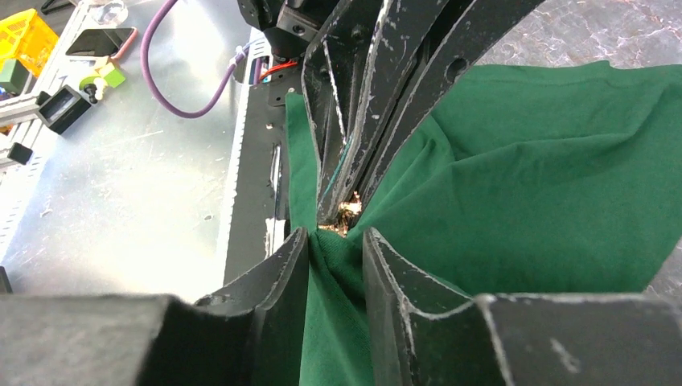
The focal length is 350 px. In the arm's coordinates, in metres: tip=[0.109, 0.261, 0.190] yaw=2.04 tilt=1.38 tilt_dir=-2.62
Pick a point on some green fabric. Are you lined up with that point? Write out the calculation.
Green fabric: pixel (527, 203)
Where the gripper would land if lowered straight down: (390, 306)
Offset right in the image ≈ 0.123 m
Offset up in the image ≈ 0.075 m
Image right, in the arm's axes = (cos(yaw), sin(yaw)) = (cos(2.04), sin(2.04)) = (-0.452, 0.892)
Image up, in the arm's axes = (-sin(yaw), cos(yaw)) = (-0.892, -0.452)
Move = offset right × image right + offset up × image up = 0.123 × (-0.452, 0.892) + 0.075 × (-0.892, -0.452) = (-0.122, 0.076) m
New position = tip + move = (0.109, 0.261) + (-0.122, 0.076) = (-0.013, 0.337) m
Distance to move = √((-0.122)² + 0.076²) = 0.144 m
Lined up (within 0.02 m)? 0.144 ≥ 0.02, so no
